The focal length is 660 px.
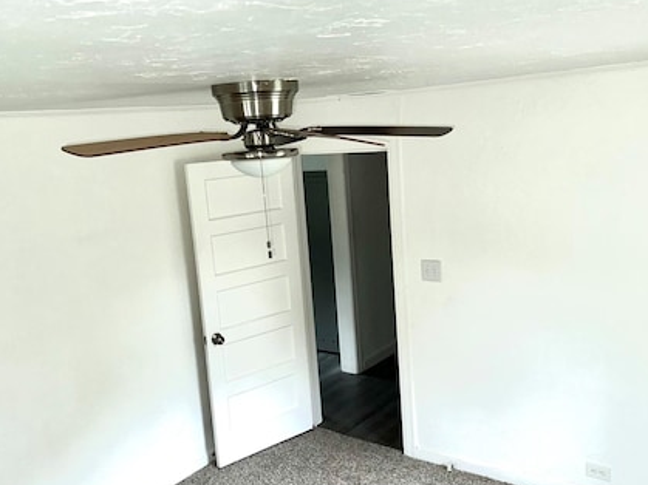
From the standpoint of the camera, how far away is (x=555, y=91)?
324 cm

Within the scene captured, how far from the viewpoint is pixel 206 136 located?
2.11 metres

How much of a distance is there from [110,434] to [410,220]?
2.05m

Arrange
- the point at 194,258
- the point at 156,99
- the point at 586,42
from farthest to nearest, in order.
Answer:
the point at 194,258 → the point at 156,99 → the point at 586,42

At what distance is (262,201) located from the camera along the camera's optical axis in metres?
4.17

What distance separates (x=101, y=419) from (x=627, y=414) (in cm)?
272

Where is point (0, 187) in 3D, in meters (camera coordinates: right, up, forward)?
(-1.48, 0.25, 3.02)

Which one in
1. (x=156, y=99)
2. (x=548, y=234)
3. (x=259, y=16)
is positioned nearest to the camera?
(x=259, y=16)

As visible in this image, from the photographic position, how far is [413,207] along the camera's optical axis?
3.81 metres

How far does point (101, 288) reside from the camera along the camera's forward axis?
3.47m

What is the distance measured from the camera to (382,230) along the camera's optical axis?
5.94 metres

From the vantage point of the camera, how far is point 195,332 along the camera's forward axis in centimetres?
406

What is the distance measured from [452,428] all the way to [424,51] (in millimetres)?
2715

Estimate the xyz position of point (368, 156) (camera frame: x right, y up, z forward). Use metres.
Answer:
(0.39, 0.74, 5.75)

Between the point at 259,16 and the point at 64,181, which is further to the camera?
the point at 64,181

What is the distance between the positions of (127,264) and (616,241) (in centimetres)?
251

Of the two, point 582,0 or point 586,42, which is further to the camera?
point 586,42

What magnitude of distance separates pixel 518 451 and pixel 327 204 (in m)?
3.14

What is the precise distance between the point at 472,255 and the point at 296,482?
1.68 m

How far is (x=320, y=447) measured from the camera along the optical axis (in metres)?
4.31

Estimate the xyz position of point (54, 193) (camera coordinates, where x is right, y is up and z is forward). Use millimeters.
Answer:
(-1320, 238, 3242)

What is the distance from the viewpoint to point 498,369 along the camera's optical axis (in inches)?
145

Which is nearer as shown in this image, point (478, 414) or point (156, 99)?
point (156, 99)
